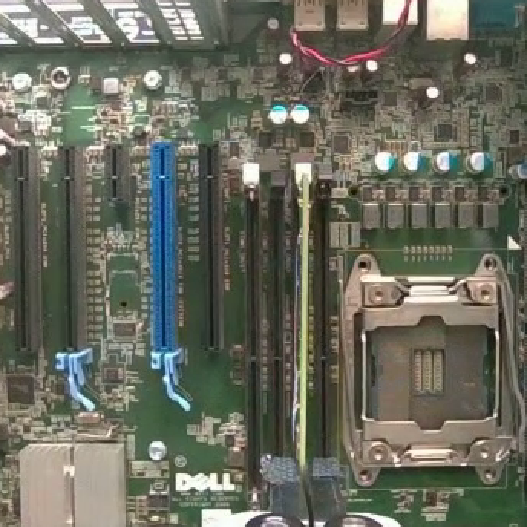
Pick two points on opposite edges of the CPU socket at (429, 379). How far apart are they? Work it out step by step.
Actual size ≈ 8.4 cm
Edges: (428, 278), (430, 467)
Size in pixels = √((430 − 428)² + (467 − 278)²) = 189 px
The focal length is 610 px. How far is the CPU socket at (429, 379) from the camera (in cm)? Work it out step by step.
Distance = focal length × actual size / size in pixels = 610 × 8.4 / 189 = 27.1 cm
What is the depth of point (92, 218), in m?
0.273
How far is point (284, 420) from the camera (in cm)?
27.0
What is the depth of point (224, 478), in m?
0.274
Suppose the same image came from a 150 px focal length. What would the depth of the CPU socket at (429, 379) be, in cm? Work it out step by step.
Distance = focal length × actual size / size in pixels = 150 × 8.4 / 189 = 6.7 cm
